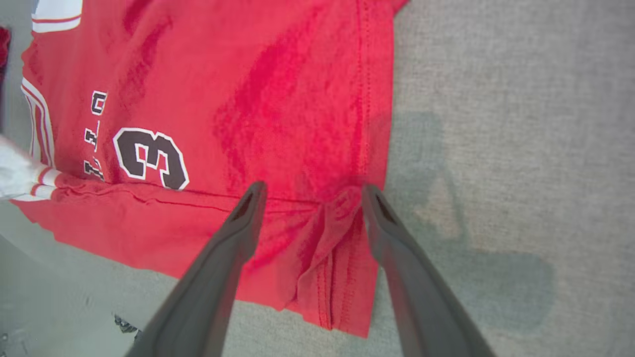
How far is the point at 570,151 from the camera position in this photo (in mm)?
109

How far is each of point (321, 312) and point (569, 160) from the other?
15.7cm

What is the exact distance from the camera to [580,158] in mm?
108

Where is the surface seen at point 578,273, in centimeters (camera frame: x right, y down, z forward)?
(12.8, 4.8, 11.1)

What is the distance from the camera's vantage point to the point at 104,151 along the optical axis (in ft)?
0.721

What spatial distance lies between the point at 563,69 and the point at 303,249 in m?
0.163

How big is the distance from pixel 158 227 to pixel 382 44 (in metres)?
0.215

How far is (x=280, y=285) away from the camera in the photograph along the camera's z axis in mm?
164

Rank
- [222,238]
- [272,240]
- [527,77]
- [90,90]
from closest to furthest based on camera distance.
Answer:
[222,238] → [527,77] → [272,240] → [90,90]

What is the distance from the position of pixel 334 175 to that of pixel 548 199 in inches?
4.26

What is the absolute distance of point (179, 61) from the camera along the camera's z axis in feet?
0.599

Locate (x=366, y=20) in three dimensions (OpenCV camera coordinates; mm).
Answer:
(28, -86, 131)

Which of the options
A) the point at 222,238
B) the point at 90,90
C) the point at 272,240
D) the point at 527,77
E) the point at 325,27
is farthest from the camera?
the point at 90,90

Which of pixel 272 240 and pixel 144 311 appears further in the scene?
pixel 144 311

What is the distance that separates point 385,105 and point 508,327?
0.137 meters

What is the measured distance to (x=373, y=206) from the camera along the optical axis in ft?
0.307

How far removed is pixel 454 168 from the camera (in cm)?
12.6

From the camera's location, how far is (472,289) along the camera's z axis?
0.128 m

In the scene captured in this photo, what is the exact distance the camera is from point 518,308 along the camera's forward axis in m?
0.121

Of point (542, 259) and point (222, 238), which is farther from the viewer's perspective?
point (542, 259)

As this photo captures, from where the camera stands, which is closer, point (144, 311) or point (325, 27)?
point (325, 27)

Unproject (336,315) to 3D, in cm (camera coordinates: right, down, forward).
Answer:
(1.4, 9.0, 15.5)

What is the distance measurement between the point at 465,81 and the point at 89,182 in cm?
32.2
